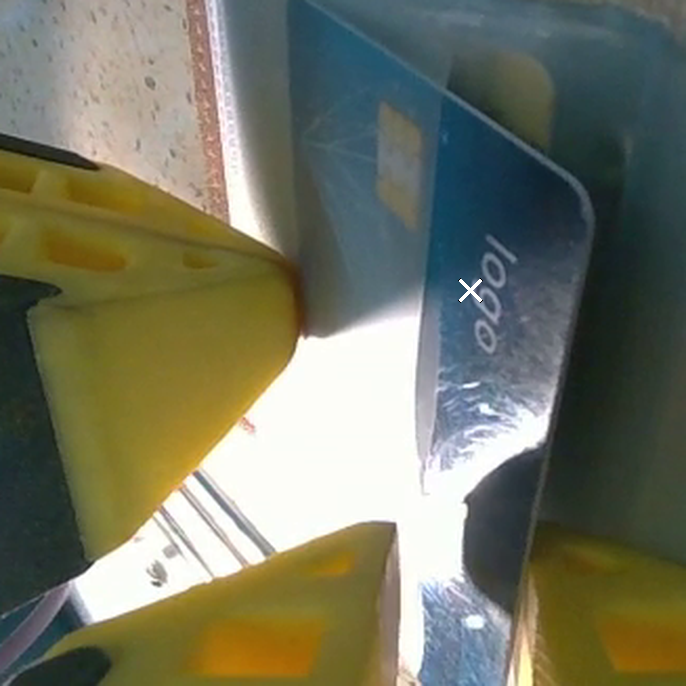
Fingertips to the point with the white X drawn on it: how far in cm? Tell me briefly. About 3.3 cm.
